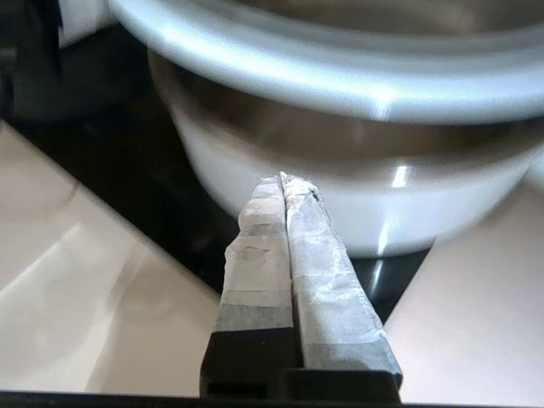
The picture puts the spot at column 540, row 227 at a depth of 0.310 meters.
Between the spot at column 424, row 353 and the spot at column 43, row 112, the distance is 0.449 meters.
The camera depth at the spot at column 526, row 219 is 0.315 meters.
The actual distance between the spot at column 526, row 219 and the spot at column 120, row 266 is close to 0.339 meters.
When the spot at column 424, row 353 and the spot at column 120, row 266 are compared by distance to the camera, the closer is the spot at column 424, row 353.
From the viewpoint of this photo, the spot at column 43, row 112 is 0.406 meters away.
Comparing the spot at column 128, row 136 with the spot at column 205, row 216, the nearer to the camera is the spot at column 205, row 216.
